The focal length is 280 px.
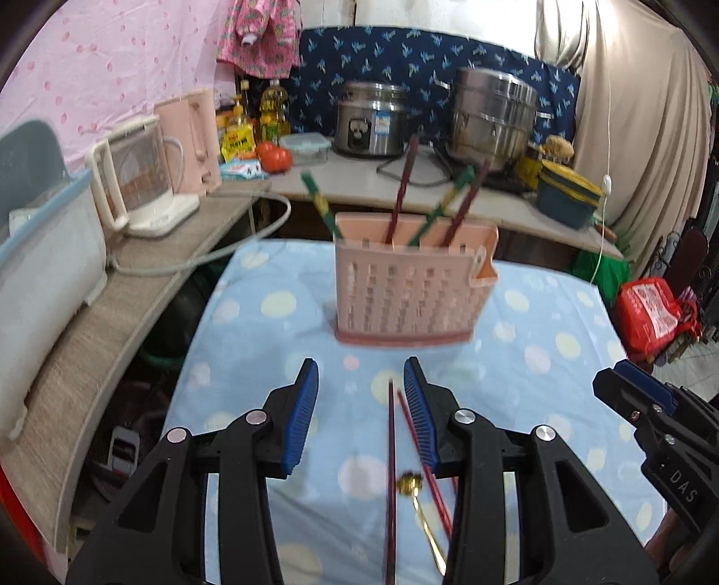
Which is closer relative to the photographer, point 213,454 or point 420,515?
point 213,454

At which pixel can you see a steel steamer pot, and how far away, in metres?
(491,116), 0.587 metres

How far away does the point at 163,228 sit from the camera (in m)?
0.382

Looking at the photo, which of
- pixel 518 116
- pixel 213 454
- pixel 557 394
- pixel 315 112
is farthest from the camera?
pixel 315 112

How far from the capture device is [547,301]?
415 millimetres

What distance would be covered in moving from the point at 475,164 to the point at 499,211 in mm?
195

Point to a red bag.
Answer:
[650,311]

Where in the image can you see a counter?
(360, 188)

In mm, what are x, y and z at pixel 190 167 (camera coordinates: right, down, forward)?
(-361, -264, 464)

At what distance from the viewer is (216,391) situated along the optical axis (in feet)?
0.902

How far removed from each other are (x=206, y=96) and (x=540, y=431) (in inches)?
24.51

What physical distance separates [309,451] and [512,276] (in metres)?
0.443

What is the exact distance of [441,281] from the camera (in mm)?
274

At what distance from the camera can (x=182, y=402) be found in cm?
25.9

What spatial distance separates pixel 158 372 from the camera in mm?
448

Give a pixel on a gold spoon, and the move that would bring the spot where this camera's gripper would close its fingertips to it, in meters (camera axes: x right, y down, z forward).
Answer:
[419,508], offset (0.056, 0.167, 0.065)

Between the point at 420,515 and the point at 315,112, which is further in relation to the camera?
the point at 315,112

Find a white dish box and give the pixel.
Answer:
(40, 252)

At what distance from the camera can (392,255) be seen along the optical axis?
25.1cm

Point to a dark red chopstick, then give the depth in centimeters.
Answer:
[390, 472], 22.3 centimeters

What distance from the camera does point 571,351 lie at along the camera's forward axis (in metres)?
0.329

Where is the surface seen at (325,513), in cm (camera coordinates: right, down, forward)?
(-3.1, 20.0, 18.9)

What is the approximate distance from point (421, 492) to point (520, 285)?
0.385m
